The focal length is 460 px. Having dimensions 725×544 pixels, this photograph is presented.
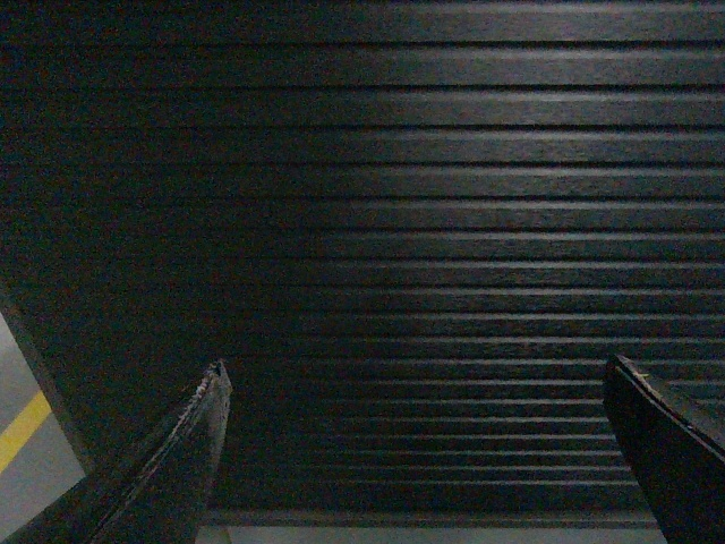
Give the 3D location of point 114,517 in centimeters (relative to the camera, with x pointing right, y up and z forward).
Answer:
(-3.6, -3.2, 6.3)

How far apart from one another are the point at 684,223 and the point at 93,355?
1.437 feet

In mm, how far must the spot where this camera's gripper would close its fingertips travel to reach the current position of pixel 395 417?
303

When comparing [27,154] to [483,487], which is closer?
[27,154]

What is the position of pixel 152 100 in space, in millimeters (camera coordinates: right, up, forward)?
(-129, 107, 265)

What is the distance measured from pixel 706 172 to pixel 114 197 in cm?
37.5

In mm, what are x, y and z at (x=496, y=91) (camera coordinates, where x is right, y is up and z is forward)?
(71, 111, 264)

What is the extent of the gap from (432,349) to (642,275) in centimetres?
15.8

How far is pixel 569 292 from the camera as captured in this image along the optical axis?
0.327m

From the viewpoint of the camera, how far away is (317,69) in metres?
0.255

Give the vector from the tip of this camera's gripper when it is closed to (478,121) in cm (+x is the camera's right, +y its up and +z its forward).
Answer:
(5.4, 11.8, 17.1)

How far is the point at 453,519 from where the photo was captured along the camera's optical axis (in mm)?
450

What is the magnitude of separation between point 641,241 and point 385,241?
0.566ft

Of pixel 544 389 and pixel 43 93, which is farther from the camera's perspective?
pixel 544 389

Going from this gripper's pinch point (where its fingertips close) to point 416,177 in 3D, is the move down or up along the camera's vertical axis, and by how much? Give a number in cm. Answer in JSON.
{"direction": "up", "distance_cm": 8.9}

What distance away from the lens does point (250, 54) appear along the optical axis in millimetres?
253

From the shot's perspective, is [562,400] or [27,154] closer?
[27,154]

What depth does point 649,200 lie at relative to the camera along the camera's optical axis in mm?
293

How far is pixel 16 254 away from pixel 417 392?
309 millimetres

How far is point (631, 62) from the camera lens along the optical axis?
0.254 meters

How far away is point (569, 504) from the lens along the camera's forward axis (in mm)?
437

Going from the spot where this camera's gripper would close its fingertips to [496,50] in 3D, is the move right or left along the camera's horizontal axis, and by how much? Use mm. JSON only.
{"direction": "right", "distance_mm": 60}

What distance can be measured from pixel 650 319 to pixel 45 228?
42.8cm

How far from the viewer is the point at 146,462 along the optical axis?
0.071m

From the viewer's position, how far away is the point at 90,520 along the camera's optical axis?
61 millimetres
